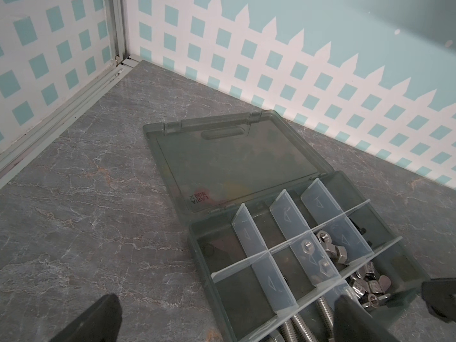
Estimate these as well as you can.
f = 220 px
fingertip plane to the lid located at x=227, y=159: 313 mm.
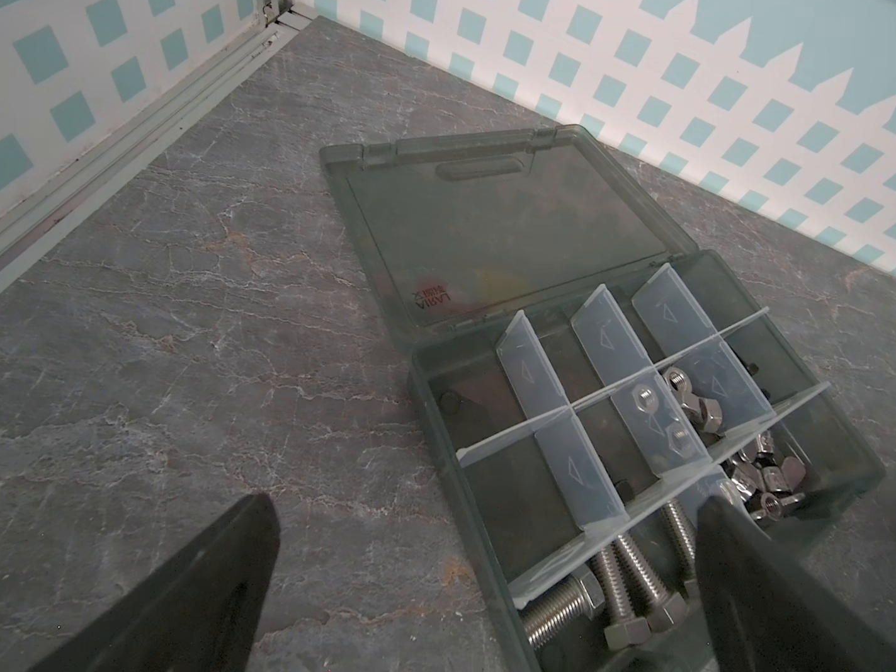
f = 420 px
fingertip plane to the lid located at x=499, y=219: 315 mm.
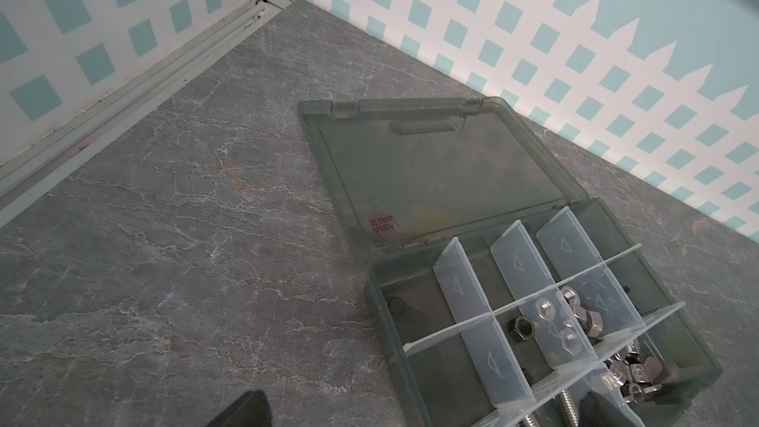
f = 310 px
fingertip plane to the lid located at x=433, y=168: 302 mm.
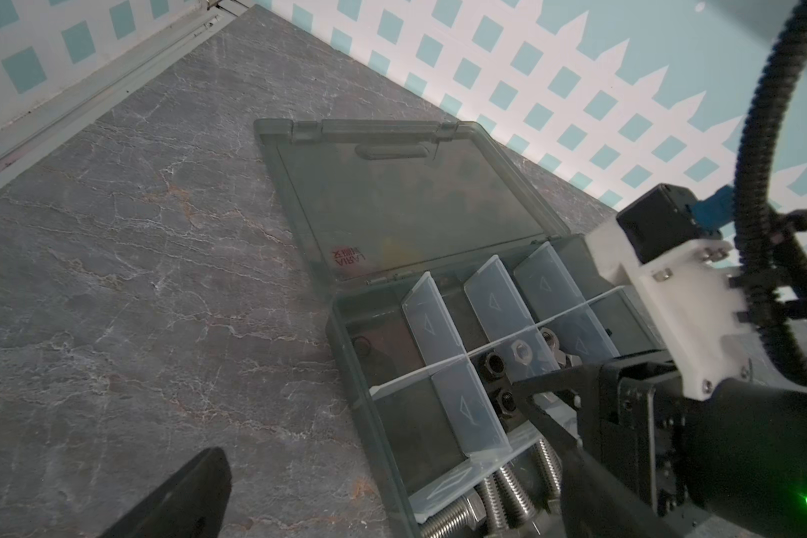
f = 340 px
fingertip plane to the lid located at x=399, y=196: 301 mm.
